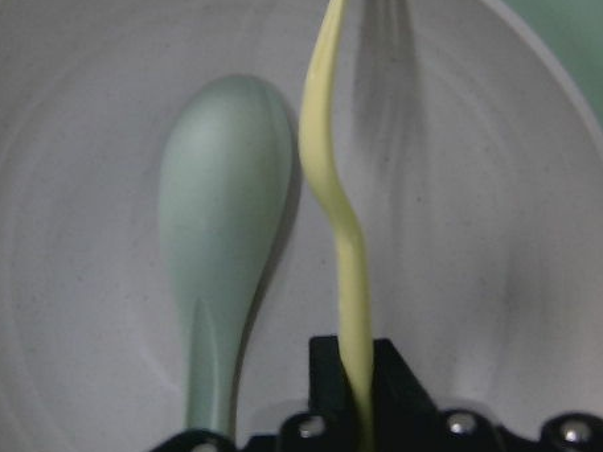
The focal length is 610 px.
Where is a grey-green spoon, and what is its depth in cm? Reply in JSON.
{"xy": [226, 163], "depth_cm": 15.3}
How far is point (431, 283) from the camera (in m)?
0.16
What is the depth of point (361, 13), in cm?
15.4
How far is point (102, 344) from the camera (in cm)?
17.7
